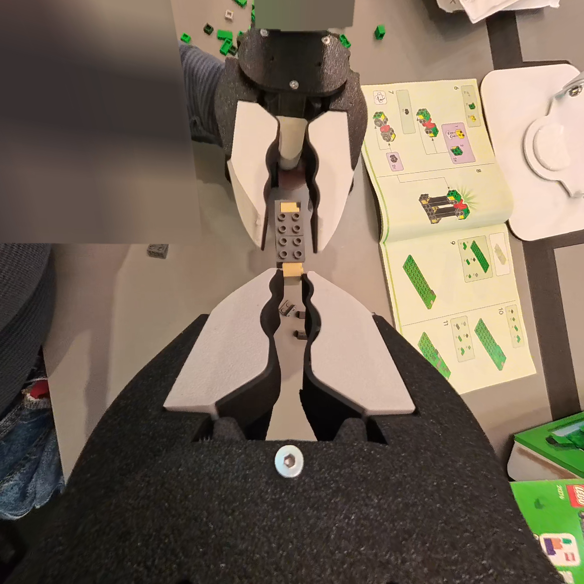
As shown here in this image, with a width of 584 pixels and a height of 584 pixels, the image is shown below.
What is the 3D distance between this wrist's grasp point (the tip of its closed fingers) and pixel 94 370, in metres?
0.236

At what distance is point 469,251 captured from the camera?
30.7cm

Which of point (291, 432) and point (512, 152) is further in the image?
point (512, 152)

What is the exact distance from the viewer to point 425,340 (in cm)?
29.6

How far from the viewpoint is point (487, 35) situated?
0.323 m

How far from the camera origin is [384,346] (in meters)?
0.081

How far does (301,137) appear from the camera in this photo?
0.597 feet

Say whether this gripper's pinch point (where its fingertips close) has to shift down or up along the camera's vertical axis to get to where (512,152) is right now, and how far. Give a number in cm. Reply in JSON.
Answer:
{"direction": "up", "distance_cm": 17.2}

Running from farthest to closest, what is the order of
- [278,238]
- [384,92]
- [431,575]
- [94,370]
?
[384,92] → [94,370] → [278,238] → [431,575]

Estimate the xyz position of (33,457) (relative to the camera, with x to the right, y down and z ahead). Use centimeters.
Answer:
(-26.7, 17.1, 25.3)

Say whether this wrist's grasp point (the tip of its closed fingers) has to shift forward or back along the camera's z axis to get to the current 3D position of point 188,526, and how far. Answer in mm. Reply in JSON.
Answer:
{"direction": "back", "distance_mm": 102}

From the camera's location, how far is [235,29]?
273 millimetres

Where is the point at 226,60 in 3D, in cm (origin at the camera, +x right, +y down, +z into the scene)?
(-4.1, -14.6, 15.4)

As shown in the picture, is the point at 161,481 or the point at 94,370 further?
the point at 94,370

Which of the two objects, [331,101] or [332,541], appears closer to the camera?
[332,541]

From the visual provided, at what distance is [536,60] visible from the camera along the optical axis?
0.334m

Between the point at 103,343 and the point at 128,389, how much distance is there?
231 mm

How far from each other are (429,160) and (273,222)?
20.7cm

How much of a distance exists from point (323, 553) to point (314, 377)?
0.036 meters

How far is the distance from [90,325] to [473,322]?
0.431m

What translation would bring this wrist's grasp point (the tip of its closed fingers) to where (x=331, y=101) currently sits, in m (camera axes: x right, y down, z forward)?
(0.026, -0.115, 0.016)

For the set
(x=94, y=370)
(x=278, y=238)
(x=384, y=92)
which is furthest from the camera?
(x=384, y=92)

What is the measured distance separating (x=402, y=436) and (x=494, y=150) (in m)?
0.412

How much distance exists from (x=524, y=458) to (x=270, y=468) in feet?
1.312

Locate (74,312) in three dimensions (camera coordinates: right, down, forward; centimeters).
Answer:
(-21.4, 2.0, 24.2)

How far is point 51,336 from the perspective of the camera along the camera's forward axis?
238 mm

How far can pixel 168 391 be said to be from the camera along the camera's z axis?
6.6cm
